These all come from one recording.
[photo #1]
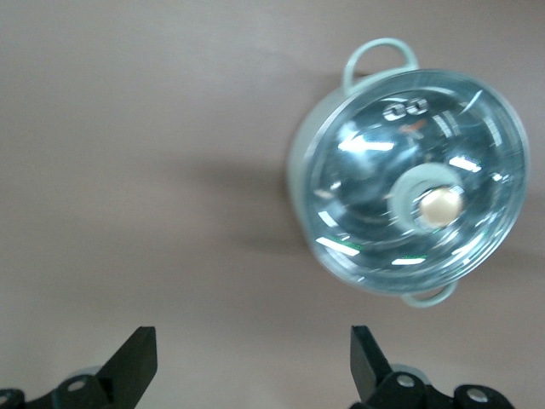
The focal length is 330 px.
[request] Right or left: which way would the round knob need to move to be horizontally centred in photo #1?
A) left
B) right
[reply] A
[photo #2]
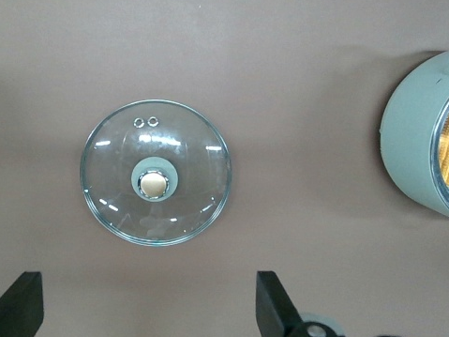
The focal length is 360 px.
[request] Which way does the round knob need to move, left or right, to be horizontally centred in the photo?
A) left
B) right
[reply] B
